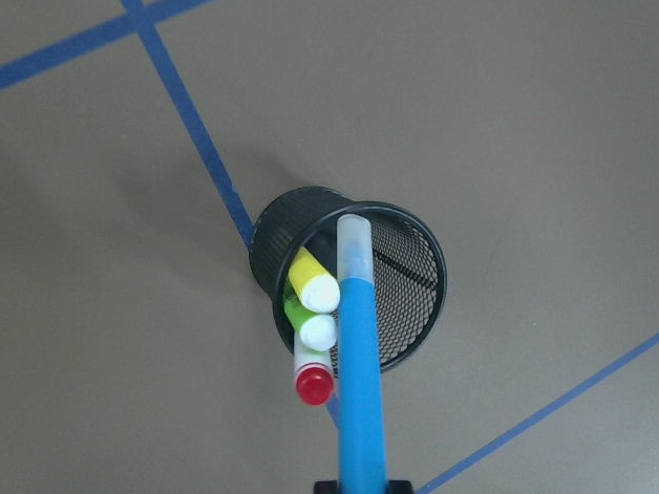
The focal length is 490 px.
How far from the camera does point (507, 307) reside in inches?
14.99

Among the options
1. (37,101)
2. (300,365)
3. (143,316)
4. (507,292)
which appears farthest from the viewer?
(507,292)

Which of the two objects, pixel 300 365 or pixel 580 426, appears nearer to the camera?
pixel 300 365

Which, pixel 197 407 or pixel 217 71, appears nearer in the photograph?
pixel 217 71

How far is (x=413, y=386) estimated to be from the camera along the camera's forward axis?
372 millimetres

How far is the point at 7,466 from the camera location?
29.3 centimetres

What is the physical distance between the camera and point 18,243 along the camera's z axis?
264 mm

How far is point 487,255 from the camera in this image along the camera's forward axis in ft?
1.19

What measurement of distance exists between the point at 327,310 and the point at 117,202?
0.15 m

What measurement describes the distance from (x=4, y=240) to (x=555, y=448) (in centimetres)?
45.9

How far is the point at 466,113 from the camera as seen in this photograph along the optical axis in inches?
12.86

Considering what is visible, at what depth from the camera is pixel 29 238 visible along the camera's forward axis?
0.870 feet

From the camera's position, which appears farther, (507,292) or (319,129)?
(507,292)

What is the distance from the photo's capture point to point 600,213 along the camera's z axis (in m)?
0.39

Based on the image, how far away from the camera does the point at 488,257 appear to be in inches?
14.29

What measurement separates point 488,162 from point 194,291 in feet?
0.71

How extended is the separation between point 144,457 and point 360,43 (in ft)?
0.98

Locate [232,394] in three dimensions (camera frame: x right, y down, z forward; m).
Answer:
(-0.065, 0.099, 0.327)

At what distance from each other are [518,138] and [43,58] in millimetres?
296

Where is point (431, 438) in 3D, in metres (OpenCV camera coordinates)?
(0.082, 0.155, 0.392)

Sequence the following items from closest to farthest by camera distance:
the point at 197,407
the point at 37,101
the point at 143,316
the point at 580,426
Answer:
the point at 37,101, the point at 143,316, the point at 197,407, the point at 580,426

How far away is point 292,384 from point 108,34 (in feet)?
0.79

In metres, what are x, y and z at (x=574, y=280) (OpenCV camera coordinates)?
(0.198, 0.027, 0.395)
